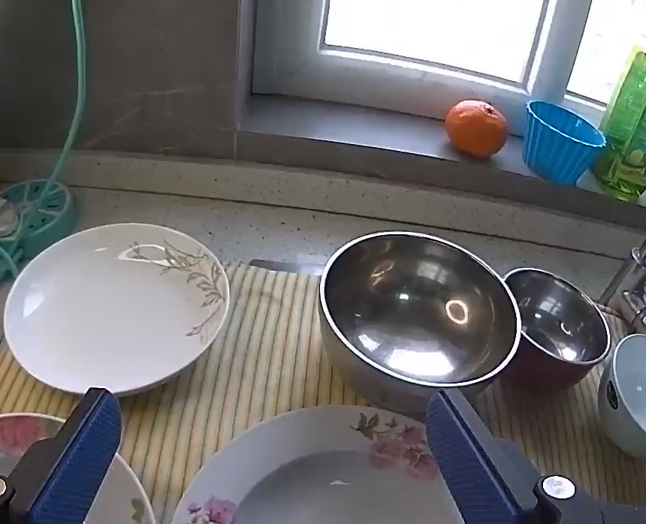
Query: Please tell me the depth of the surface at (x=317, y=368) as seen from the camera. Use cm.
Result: The camera is 34 cm from the surface at (x=317, y=368).
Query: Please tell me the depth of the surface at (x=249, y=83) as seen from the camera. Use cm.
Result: The camera is 52 cm from the surface at (x=249, y=83).
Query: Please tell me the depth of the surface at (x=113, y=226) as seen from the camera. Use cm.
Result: The camera is 38 cm from the surface at (x=113, y=226).
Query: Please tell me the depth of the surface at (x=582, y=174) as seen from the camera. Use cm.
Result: The camera is 54 cm from the surface at (x=582, y=174).
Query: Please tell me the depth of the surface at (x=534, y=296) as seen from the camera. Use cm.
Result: The camera is 38 cm from the surface at (x=534, y=296).
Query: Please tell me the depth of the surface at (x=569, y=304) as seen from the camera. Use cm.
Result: The camera is 37 cm from the surface at (x=569, y=304).
